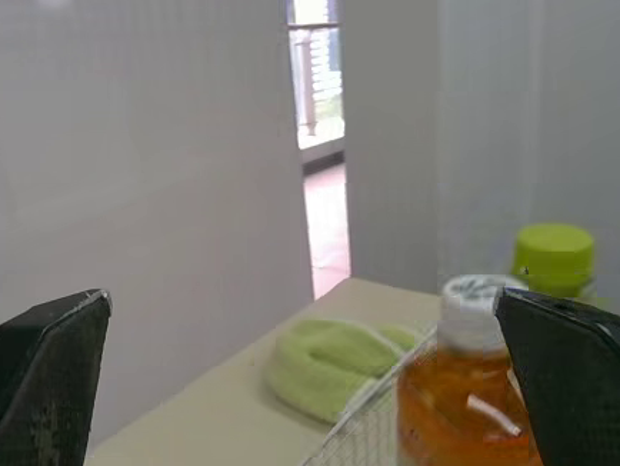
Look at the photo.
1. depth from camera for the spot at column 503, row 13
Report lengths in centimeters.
About 90 centimeters.
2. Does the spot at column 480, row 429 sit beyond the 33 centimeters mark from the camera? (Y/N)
N.
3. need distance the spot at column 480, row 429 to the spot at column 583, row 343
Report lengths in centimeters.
About 11 centimeters.
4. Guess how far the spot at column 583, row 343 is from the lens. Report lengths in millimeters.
About 78 millimeters.
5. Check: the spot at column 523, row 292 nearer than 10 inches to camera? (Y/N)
Y.
